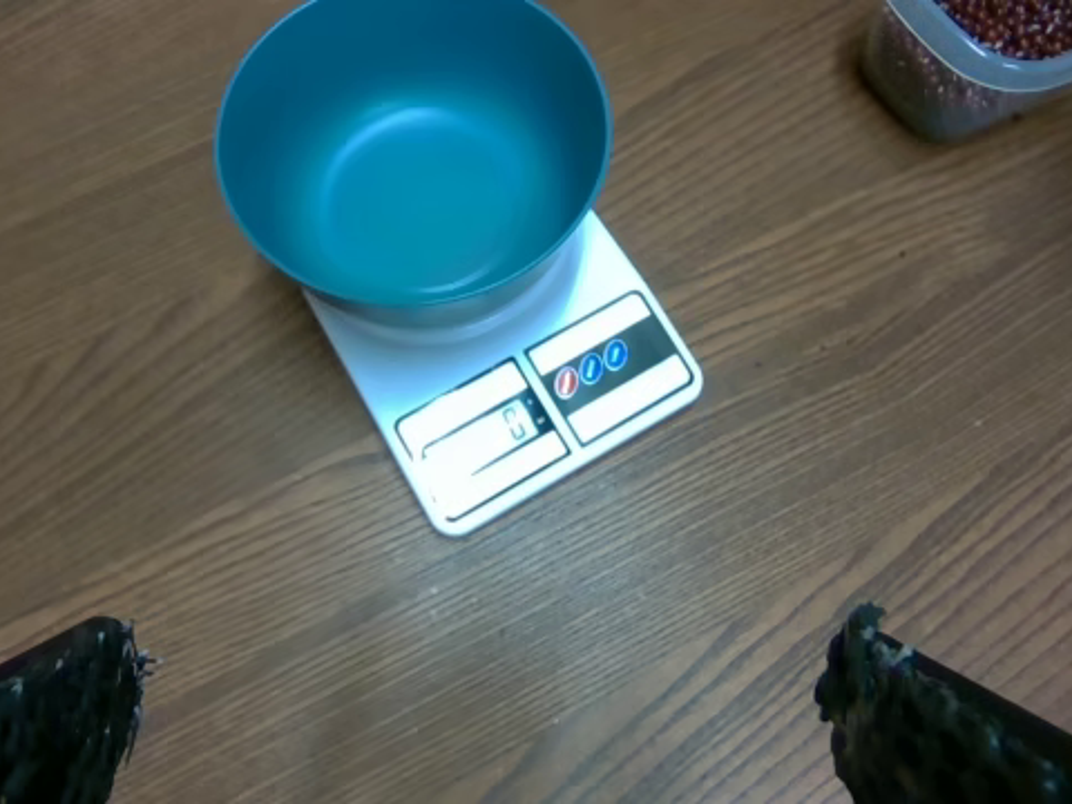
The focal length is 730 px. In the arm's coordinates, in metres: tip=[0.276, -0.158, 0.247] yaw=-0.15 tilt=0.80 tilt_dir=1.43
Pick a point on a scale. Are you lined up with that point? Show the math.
Scale: pixel (505, 394)
Going straight down, the gripper lands at: (490, 662)
Error right in the picture ≈ 0.006 m
Error up in the picture ≈ 0.122 m
Picture right, in the arm's axes = (cos(yaw), sin(yaw)) = (cos(-0.15), sin(-0.15)) = (0.989, -0.149)
Picture up, in the arm's axes = (-sin(yaw), cos(yaw)) = (0.149, 0.989)
Move = error right × picture right + error up × picture up = 0.006 × (0.989, -0.149) + 0.122 × (0.149, 0.989) = (0.024, 0.120) m
New position = tip + move = (0.276, -0.158) + (0.024, 0.120) = (0.300, -0.038) m
Length of the move = √(0.024² + 0.120²) = 0.122 m
Lined up (within 0.02 m)? 0.122 ≥ 0.02, so no
